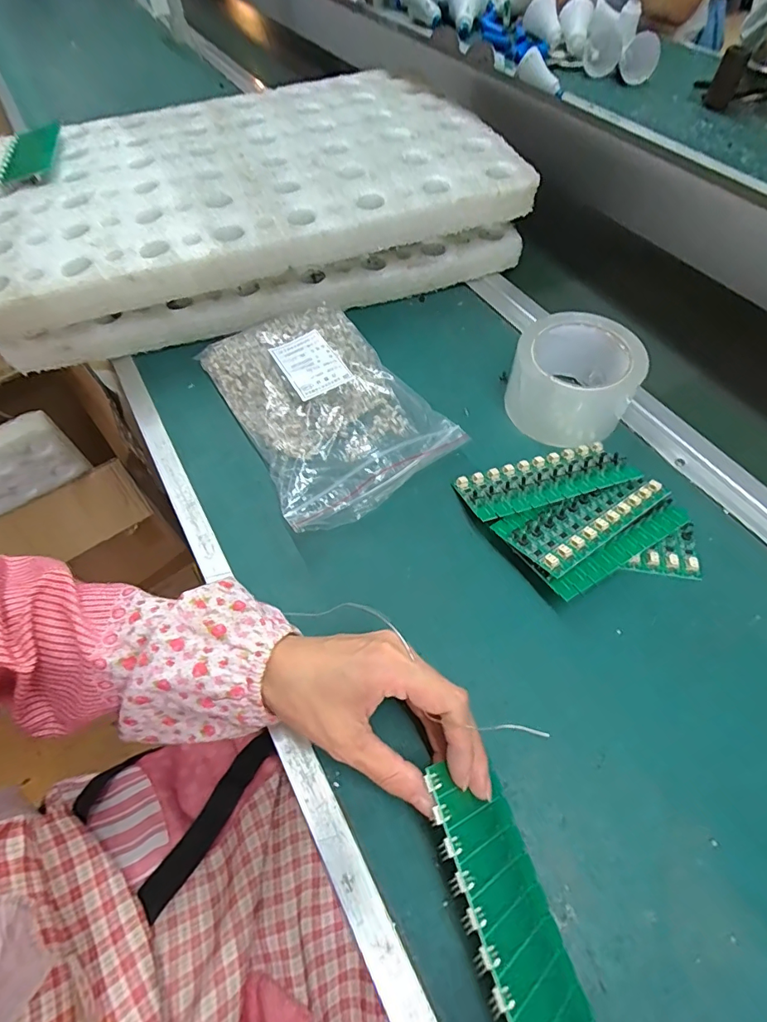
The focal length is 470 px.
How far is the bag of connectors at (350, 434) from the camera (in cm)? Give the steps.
Edge pixels: (272, 319), (376, 509)
Real size ≈ 19.4 cm
Size in the image = √((376 − 272)² + (509 − 319)²) = 217 px
Distance from the camera = focal length × real size / size in the image = 470 × 19.4 / 217 = 42.0 cm
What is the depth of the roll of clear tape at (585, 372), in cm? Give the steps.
Edge pixels: (508, 376), (646, 376)
Real size ≈ 12.2 cm
Size in the image = 646 − 508 = 138 px
Distance from the camera = focal length × real size / size in the image = 470 × 12.2 / 138 = 41.6 cm
